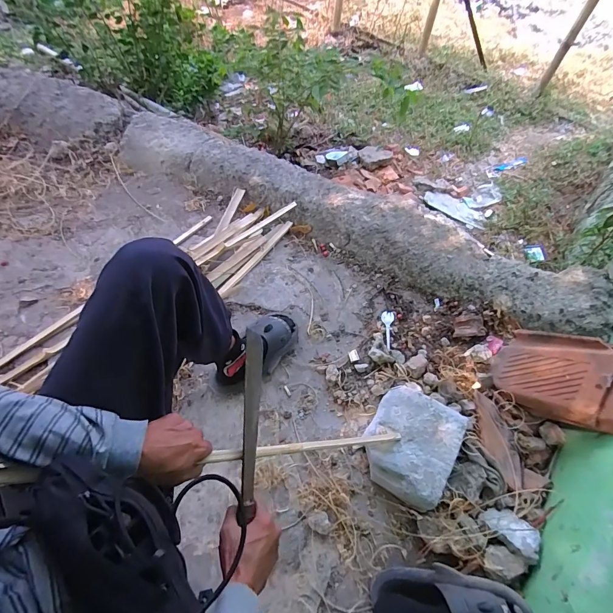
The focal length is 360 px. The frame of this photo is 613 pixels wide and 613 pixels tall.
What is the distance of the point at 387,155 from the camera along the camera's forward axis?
7.141 ft

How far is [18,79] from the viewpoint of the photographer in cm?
153.7

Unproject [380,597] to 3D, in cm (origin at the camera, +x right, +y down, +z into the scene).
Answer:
(14.7, 57.8, 70.7)

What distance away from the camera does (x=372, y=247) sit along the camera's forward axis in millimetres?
1213

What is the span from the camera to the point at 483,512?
0.796 m

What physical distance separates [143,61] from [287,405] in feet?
7.783

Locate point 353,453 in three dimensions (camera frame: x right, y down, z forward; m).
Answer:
(0.117, 0.369, 0.894)

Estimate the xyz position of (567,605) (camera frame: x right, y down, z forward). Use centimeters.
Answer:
(44.3, 50.7, 60.4)

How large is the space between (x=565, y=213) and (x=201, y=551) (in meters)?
2.482

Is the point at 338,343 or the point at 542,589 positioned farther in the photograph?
the point at 338,343

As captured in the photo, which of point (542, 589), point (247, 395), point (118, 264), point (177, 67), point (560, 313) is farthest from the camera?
point (177, 67)

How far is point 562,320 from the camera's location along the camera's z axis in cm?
103.4

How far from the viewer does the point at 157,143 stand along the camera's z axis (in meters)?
1.404

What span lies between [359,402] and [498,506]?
38.5cm

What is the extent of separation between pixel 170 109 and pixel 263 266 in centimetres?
145.7

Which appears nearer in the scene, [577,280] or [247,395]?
[247,395]

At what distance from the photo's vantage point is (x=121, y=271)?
1.606 ft

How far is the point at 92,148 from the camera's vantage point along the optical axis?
4.695 feet

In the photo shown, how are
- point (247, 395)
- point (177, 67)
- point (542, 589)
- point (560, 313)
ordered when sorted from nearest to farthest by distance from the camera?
point (247, 395), point (542, 589), point (560, 313), point (177, 67)

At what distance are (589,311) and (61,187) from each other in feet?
5.899

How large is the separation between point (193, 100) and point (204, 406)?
6.650ft

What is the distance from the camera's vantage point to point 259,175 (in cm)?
133.6
